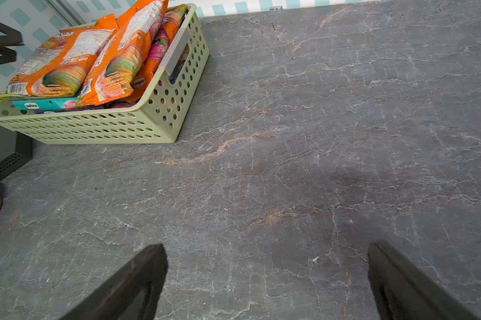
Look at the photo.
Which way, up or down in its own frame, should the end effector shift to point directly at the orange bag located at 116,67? up
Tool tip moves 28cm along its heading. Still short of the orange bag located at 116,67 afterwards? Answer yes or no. No.
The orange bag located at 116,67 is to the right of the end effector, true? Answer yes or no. No.
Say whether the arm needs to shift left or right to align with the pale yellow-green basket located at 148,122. left
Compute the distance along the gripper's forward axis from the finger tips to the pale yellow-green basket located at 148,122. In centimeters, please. 18.7
